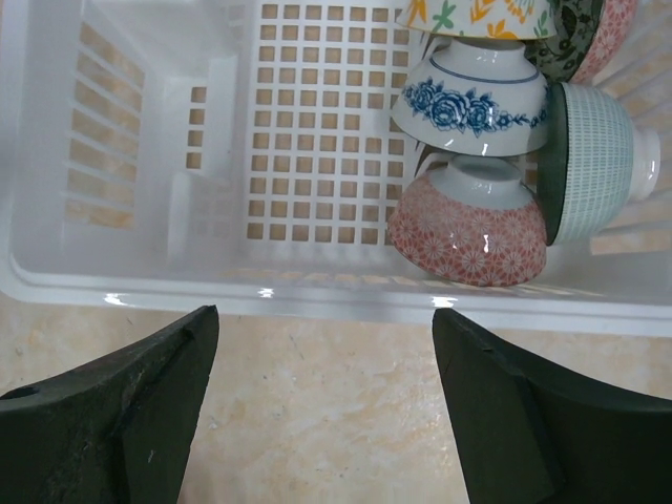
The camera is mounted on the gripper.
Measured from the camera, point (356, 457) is 35.9 centimeters away.
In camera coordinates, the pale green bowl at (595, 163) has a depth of 23.8 centimeters.
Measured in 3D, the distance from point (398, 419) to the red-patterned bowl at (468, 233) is 19.0 centimeters.
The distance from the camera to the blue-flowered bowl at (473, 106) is 26.1 centimeters.
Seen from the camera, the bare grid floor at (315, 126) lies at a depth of 35.9 centimeters.
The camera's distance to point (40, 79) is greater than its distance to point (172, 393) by 13.3 centimeters.
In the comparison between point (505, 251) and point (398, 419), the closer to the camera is point (505, 251).
